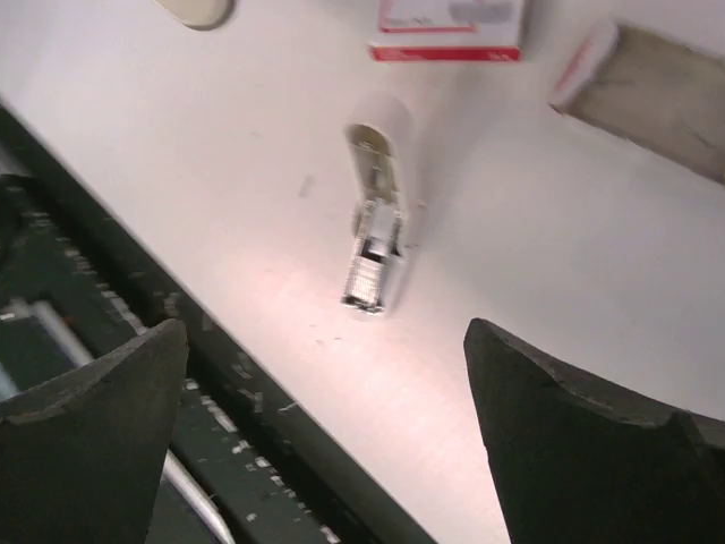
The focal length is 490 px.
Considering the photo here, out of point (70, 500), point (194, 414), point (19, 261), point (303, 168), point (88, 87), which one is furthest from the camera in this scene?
point (19, 261)

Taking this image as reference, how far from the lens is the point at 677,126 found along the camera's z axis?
0.199 metres

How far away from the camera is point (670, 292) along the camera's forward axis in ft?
0.661

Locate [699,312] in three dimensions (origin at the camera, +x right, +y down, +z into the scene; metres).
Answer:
(0.132, 0.016, 0.198)

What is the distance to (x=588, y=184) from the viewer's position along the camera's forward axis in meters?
0.211

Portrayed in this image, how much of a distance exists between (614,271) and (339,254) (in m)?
0.125

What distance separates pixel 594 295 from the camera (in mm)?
211

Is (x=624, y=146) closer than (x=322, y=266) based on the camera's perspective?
Yes

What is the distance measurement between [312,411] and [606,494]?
0.653 feet

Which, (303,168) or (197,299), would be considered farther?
(197,299)

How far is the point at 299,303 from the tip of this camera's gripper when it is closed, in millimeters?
115

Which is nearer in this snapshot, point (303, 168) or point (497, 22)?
point (497, 22)

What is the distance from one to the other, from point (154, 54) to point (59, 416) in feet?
0.923

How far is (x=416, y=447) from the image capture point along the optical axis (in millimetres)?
240

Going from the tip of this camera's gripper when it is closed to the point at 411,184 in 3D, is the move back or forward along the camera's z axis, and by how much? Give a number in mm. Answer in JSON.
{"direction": "forward", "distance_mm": 67}

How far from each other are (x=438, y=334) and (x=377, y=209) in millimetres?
66

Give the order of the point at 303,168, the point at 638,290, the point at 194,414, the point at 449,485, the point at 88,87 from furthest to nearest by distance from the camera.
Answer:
1. the point at 88,87
2. the point at 194,414
3. the point at 303,168
4. the point at 449,485
5. the point at 638,290

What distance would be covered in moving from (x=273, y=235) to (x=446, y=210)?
0.312ft

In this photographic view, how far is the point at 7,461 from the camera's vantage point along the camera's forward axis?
62mm

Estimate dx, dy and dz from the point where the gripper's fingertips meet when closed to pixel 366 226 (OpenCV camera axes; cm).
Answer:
(1.3, -3.9, 7.9)

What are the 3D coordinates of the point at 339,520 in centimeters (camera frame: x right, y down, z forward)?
(-1.3, 13.5, 26.2)

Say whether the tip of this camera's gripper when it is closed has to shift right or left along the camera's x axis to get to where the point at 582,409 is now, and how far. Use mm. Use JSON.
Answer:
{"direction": "right", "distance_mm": 49}

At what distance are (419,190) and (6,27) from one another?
1.128 ft

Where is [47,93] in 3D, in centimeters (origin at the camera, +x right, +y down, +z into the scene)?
(-22.4, -12.7, 32.9)

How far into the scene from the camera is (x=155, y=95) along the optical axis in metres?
0.294

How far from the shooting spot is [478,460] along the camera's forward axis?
9.05 inches

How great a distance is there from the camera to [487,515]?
0.752 ft
